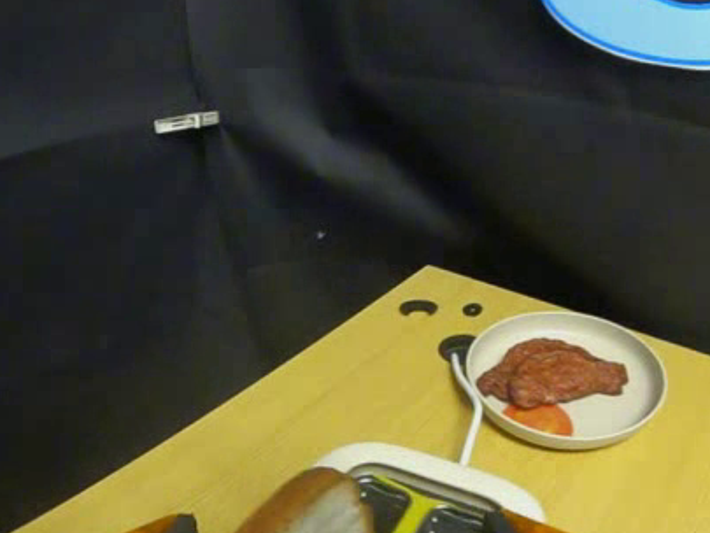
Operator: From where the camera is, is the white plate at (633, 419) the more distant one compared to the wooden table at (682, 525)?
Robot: yep
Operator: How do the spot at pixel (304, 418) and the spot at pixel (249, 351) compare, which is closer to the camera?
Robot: When the spot at pixel (304, 418) and the spot at pixel (249, 351) are compared by distance to the camera, the closer is the spot at pixel (304, 418).
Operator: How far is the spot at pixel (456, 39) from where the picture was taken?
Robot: The scene depth at the spot at pixel (456, 39) is 0.645 m.
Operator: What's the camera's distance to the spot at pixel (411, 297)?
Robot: From the look of it, the spot at pixel (411, 297) is 0.736 m from the camera.
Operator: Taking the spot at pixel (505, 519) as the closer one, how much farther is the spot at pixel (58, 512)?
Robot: Relative to the camera, the spot at pixel (58, 512) is deeper than the spot at pixel (505, 519) by 0.254 m.
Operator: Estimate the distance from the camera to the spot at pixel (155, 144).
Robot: In camera coordinates, the spot at pixel (155, 144) has a depth of 0.798 m.
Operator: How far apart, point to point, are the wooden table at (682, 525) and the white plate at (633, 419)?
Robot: Measured in 3D, the distance from the wooden table at (682, 525) to the white plate at (633, 419) is 0.137 m.
